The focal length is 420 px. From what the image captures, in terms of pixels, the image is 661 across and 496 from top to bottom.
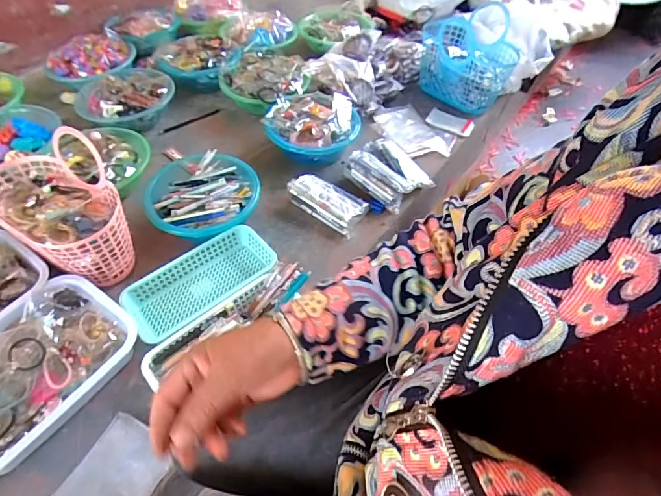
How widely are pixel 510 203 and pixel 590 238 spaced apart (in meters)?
0.160

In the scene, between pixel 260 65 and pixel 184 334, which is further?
pixel 260 65

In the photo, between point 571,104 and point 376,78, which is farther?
point 571,104

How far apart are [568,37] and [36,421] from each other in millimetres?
1826

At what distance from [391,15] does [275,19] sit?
0.457m

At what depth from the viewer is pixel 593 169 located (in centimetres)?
20.9

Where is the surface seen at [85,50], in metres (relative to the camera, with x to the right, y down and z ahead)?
(-0.696, -0.560, 1.182)

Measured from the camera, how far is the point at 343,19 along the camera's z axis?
1421 mm

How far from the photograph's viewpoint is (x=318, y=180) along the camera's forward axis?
91.5cm

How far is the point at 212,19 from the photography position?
4.499 ft

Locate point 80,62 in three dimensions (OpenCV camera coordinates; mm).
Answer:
(-703, -522, 1168)

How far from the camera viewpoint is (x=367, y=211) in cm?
90.8

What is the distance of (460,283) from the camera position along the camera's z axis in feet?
0.881

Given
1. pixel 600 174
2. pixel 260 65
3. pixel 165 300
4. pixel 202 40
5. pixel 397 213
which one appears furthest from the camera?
pixel 202 40

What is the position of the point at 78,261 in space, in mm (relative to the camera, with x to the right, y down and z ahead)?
(-427, 24, 705)

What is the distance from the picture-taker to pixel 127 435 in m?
0.628

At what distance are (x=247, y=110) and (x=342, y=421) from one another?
0.944m

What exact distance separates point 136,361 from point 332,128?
2.118ft

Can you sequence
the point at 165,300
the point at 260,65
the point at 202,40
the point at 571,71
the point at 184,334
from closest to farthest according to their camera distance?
the point at 184,334 → the point at 165,300 → the point at 260,65 → the point at 202,40 → the point at 571,71

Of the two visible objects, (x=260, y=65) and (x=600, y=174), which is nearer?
(x=600, y=174)

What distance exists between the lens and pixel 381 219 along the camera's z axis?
0.914 meters

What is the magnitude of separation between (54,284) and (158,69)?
0.730 meters

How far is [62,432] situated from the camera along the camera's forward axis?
0.630 metres
